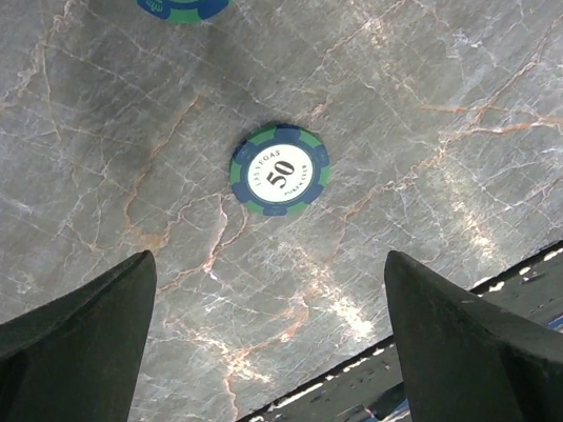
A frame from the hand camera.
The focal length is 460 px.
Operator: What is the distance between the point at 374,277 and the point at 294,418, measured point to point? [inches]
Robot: Approx. 4.7 inches.
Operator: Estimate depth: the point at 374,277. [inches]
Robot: Approx. 9.0 inches.
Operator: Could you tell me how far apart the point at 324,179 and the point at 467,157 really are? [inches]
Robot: Approx. 2.6 inches.
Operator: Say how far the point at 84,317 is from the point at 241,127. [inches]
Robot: Approx. 3.8 inches.
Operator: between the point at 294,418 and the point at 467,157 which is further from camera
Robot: The point at 294,418.
